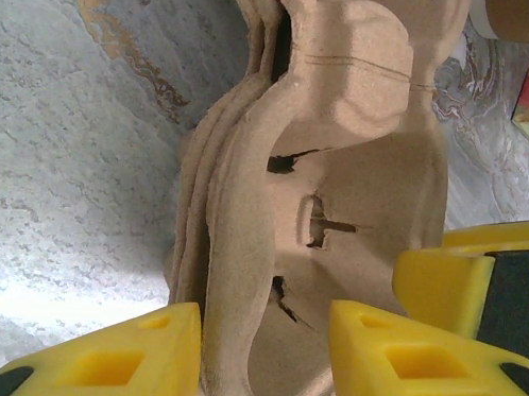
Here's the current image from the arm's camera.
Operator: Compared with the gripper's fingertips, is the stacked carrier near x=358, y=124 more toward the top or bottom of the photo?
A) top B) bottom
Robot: A
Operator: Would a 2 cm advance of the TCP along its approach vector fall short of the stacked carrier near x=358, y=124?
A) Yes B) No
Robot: A
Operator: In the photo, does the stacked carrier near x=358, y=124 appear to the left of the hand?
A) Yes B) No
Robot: B
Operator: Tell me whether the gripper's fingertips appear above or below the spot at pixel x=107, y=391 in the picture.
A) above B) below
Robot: A
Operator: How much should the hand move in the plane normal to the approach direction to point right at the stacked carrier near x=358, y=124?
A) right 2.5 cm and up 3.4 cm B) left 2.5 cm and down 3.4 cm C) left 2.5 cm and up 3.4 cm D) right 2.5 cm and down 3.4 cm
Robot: A
